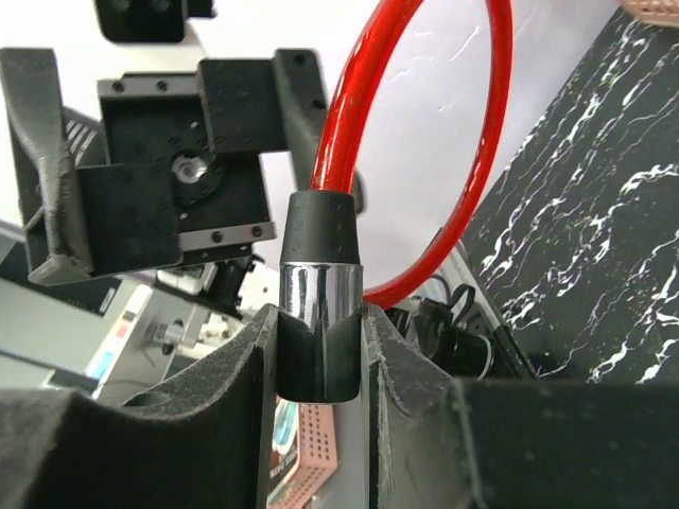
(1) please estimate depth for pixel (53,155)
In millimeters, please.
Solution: 160
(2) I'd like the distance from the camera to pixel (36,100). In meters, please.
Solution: 0.184
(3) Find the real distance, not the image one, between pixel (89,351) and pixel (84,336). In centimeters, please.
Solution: 13.2
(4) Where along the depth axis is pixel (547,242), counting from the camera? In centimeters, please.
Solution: 54.4
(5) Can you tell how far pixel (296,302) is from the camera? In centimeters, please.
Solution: 13.0
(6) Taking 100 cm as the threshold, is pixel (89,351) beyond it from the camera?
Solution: Yes
